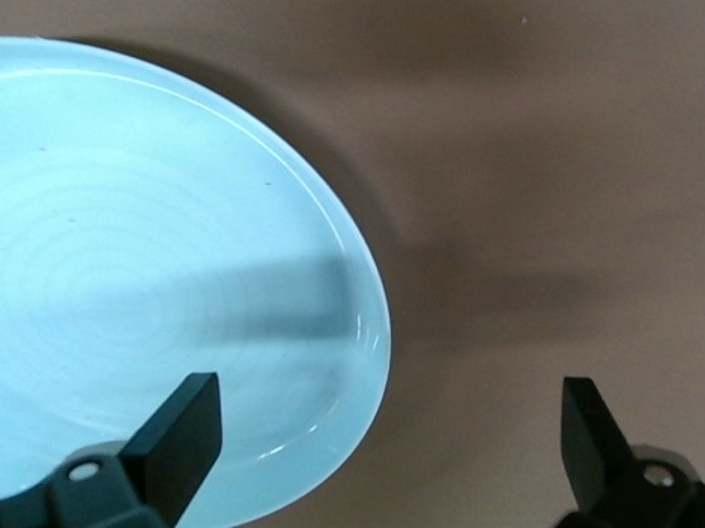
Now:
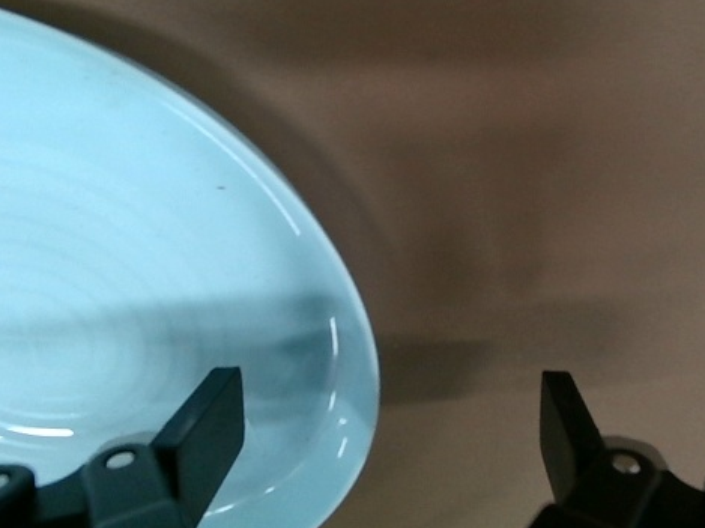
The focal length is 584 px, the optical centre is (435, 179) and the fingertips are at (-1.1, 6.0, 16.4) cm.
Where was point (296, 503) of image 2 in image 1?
[329, 443]
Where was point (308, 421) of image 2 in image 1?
[339, 364]
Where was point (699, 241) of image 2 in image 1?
[645, 220]
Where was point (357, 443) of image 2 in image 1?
[375, 387]
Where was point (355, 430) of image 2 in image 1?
[374, 376]
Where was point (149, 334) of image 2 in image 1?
[209, 300]
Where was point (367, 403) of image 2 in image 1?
[382, 355]
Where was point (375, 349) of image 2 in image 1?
[388, 313]
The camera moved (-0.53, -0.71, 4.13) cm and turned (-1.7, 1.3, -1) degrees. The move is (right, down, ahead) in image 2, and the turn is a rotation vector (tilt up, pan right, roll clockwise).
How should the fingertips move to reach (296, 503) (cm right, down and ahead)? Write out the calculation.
Match in image 1: (329, 443)
Lens distortion: small
Without the rotation = (329, 443) rotated by (1.7, -1.3, 1) degrees = (312, 422)
Shift in y = 422 - 503 = -81 px
Pixels from centre = 422 - 179 = 243 px
Depth = (focal length * move down - pixels from centre * move ahead) / shift = (584 * (-0.71) - 243 * 4.13) / (-81) = (-414.64 - 1003.59) / (-81) = -1418.23 / (-81) = 17.5 cm
Right of the camera = (x - centre x) * depth / focal length = (296 - 435) * 17.5 / 584 = -4.2 cm
Down from the camera = (y - centre y) * depth / focal length = (503 - 179) * 17.5 / 584 = 9.7 cm
From the fingertips = (right, down, depth) - fingertips = (-4.2, 9.7, 17.5) - (-1.1, 6.0, 16.4) = (-3.1, 3.7, 1.1) cm
If I closed now, would that point be between the fingertips? no
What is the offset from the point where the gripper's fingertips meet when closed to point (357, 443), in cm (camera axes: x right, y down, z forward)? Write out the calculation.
Match in image 1: (375, 387)
Lens distortion: small
Without the rotation = (375, 387) rotated by (1.7, -1.3, 1) degrees = (359, 367)
Shift in y = 367 - 443 = -76 px
Pixels from centre = 367 - 179 = 188 px
Depth = (focal length * move down - pixels from centre * move ahead) / shift = (584 * (-0.71) - 188 * 4.13) / (-76) = (-414.64 - 776.44) / (-76) = -1191.08 / (-76) = 15.7 cm
Right of the camera = (x - centre x) * depth / focal length = (357 - 435) * 15.7 / 584 = -2.1 cm
Down from the camera = (y - centre y) * depth / focal length = (443 - 179) * 15.7 / 584 = 7.1 cm
From the fingertips = (right, down, depth) - fingertips = (-2.1, 7.1, 15.7) - (-1.1, 6.0, 16.4) = (-1.0, 1.1, -0.7) cm
If I closed now, would that point be between the fingertips? maybe
